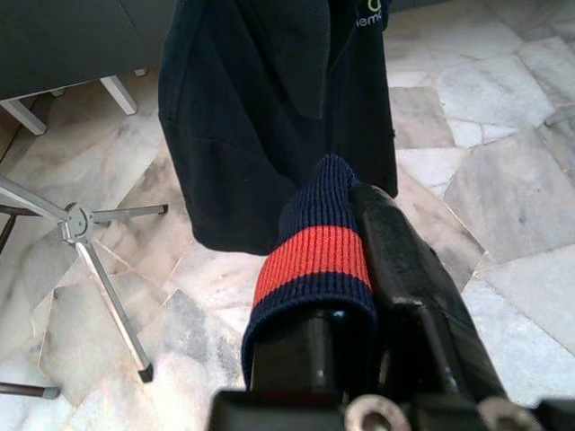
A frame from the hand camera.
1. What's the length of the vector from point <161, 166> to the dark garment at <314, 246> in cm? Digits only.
118.2
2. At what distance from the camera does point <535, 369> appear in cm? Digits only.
65.7
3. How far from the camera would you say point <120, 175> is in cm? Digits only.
118.1
